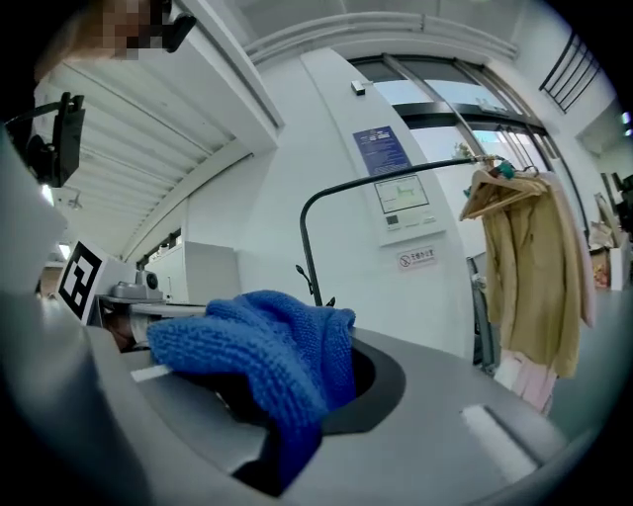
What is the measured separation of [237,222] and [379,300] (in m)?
1.200

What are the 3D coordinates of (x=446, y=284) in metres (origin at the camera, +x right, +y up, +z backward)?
(0.775, -0.196, -0.714)

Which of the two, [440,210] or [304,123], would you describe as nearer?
[440,210]

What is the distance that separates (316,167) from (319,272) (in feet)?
2.436

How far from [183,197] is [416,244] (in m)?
2.360

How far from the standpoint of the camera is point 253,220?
110.0 cm

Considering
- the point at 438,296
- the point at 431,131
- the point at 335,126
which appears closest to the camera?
the point at 438,296

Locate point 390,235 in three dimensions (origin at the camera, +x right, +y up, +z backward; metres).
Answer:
(0.423, 0.090, -0.805)

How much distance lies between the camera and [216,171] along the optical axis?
1.243 m

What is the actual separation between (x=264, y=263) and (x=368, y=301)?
745mm

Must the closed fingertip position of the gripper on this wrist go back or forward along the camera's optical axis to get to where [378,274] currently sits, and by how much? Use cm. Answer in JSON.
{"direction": "forward", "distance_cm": 73.5}

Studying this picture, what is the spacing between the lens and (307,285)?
0.941 metres

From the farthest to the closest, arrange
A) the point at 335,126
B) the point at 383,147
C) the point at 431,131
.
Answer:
the point at 431,131, the point at 335,126, the point at 383,147

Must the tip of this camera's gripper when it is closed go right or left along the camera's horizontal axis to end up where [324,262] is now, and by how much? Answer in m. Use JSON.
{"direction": "right", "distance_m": 0.060}

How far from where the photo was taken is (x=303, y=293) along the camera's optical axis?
3.095ft

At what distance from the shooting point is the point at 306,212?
557 mm

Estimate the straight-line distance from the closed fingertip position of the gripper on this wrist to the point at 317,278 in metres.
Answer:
0.841

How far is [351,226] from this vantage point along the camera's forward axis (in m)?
0.903

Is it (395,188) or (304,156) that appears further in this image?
(304,156)

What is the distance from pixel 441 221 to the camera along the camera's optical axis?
0.718 metres

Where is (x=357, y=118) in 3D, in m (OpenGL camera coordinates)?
(0.324, 1.054, -0.926)

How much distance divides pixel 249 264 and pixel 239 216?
0.413 m

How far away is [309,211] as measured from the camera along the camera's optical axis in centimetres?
98.3

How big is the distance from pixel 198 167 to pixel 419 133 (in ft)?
7.927

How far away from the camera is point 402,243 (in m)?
0.811

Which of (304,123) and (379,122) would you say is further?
(304,123)

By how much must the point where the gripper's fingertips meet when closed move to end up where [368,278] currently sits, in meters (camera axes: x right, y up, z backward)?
(0.317, -0.108, -0.750)
